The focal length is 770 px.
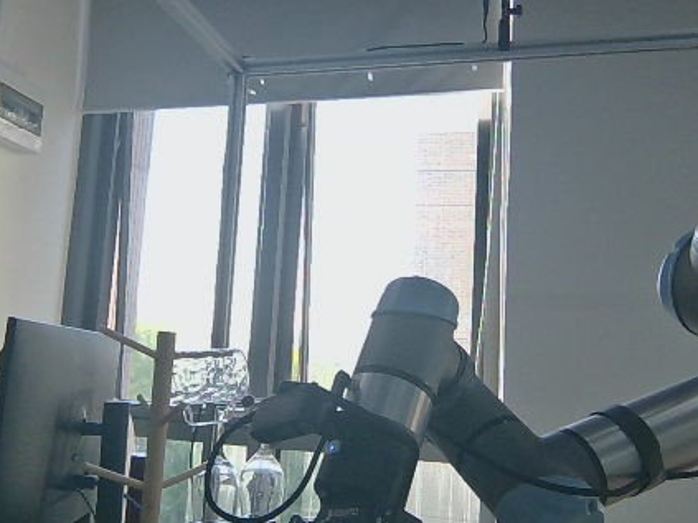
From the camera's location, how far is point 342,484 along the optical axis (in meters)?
0.568

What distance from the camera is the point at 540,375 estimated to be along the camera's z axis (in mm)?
2439

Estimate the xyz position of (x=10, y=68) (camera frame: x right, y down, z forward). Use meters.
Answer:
(-1.185, -0.677, 2.655)

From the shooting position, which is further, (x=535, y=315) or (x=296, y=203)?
(x=296, y=203)

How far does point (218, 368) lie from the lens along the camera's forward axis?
1.071 meters

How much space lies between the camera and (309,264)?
3.082 m

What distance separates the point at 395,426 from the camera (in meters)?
0.584

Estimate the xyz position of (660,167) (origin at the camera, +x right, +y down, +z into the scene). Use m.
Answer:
(0.977, -0.295, 2.445)

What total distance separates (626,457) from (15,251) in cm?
256.9

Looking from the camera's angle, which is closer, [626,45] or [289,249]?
[626,45]

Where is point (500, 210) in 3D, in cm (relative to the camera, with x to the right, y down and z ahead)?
(53.4, -18.0, 272.6)

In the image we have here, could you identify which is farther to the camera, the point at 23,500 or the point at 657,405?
the point at 23,500

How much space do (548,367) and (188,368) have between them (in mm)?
1649

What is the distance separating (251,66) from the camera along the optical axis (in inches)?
63.44

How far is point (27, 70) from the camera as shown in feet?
9.265

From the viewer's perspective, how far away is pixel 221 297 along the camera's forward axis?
1.518 metres

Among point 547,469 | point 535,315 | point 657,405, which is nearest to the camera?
point 547,469

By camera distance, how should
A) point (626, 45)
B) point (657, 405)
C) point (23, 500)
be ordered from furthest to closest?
1. point (626, 45)
2. point (23, 500)
3. point (657, 405)

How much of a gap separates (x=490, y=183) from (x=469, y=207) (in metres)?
0.153

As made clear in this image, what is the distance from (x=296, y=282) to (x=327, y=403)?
2448 millimetres

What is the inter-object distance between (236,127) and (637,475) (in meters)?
1.143

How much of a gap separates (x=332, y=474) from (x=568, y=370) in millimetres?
1986

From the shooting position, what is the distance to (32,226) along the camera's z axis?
286.8 centimetres
